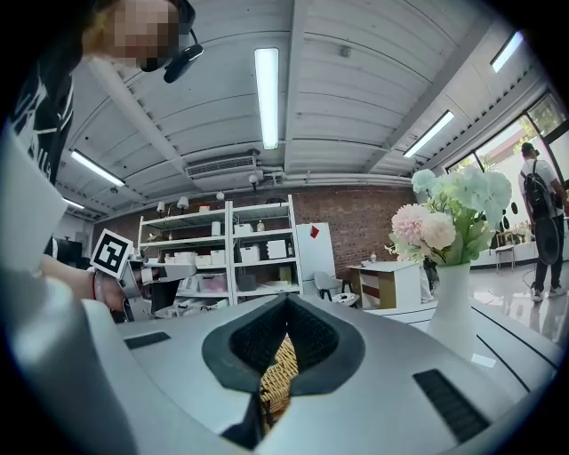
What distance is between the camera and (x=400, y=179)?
2665mm

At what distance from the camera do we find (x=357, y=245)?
265.2cm

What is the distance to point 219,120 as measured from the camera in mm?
1446

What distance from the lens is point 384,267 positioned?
1.586 meters

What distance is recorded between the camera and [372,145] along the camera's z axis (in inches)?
83.00

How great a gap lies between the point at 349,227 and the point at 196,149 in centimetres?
332.3

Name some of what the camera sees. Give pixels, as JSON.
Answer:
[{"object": "wicker", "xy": [277, 378]}]

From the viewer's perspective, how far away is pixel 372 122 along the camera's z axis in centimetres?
160.5

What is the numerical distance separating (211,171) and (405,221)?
2.606m

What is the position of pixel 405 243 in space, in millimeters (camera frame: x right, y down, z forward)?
(193, 25, 176)

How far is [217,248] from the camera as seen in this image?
2.394 meters

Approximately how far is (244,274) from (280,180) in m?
1.959

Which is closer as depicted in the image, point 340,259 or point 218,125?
point 218,125

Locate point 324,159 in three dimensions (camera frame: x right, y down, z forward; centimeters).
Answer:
(79.1, -144.5, 257.0)

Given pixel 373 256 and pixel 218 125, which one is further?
pixel 373 256

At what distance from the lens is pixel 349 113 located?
1.497 m

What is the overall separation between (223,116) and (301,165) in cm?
178.8

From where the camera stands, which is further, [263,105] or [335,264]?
[335,264]
